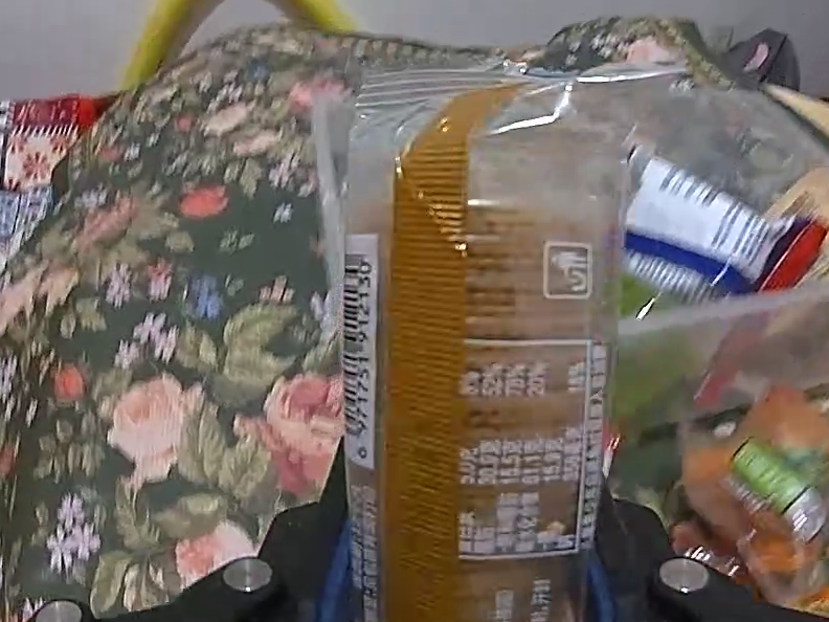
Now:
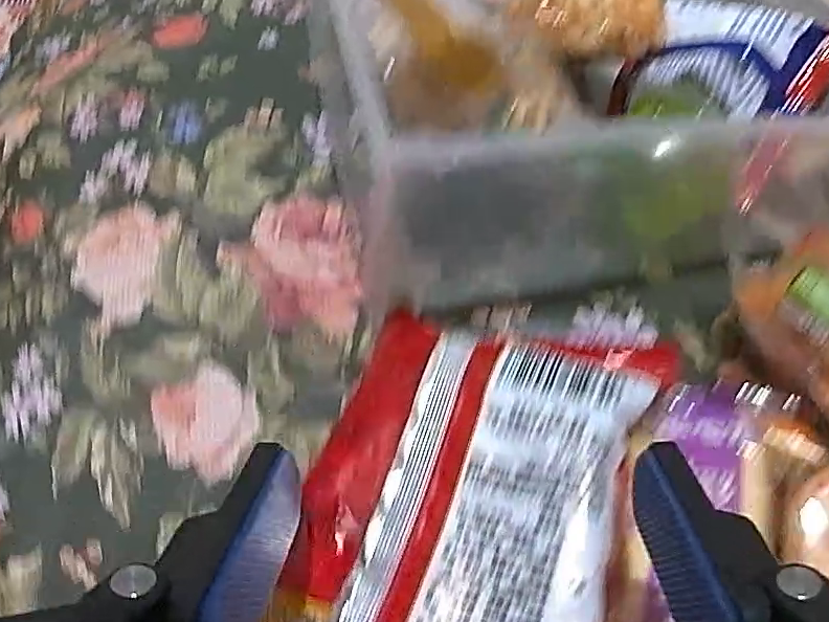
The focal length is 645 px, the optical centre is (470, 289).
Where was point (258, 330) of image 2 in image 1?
[268, 495]
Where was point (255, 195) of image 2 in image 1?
[269, 369]
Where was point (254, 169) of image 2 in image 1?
[268, 345]
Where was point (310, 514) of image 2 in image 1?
out of view
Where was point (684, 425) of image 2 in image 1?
hidden
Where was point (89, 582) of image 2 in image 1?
out of view
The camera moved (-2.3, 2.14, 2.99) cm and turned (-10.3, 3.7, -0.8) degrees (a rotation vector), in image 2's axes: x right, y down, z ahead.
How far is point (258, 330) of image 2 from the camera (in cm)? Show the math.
Same point in image 1: (268, 495)
Lens distortion: too large to triangulate
Depth by eye ~ 20.1 cm
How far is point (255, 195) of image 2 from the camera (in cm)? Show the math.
Same point in image 1: (269, 369)
Lens distortion: too large to triangulate
Depth by eye ~ 23.1 cm
